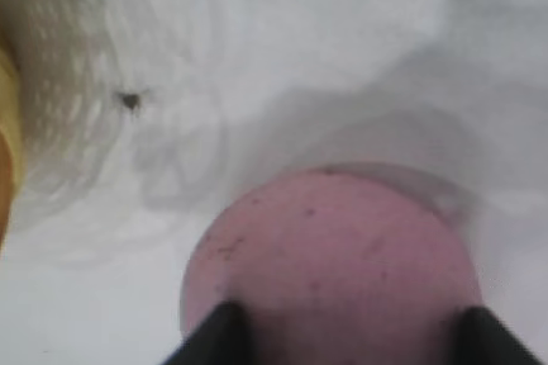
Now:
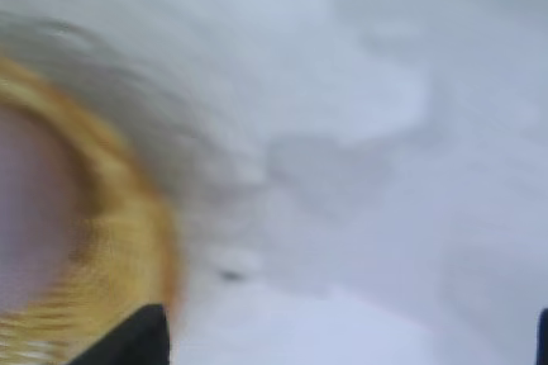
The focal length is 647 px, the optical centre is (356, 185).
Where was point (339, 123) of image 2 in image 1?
out of view
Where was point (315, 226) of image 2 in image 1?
[210, 17]
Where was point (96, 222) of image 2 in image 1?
out of view
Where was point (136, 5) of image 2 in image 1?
out of view
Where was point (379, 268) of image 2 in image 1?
[306, 69]
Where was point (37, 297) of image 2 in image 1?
out of view
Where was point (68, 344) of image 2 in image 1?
out of view
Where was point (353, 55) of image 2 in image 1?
out of view
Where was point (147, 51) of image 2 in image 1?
out of view
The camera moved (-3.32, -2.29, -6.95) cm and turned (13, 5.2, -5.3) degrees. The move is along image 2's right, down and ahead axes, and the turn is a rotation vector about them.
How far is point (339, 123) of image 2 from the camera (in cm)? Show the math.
Match in image 1: out of view, so can't triangulate
Estimated depth ≈ 22.0 cm
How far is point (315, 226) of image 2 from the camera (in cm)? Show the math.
Match in image 1: (210, 17)
Lens distortion: small
Without the rotation = (210, 17) rotated by (-13, -5.2, 5.3) degrees = (162, 150)
Parallax in x = 162 - 315 = -153 px
Pixels from centre = 162 - 356 = -194 px
Depth = (focal length · move right - pixels from centre · move ahead) / parallax = (647 · (-3.32) - (-194) · (-6.95)) / (-153) = (-2148.04 - 1348.3) / (-153) = -3496.34 / (-153) = 22.9 cm
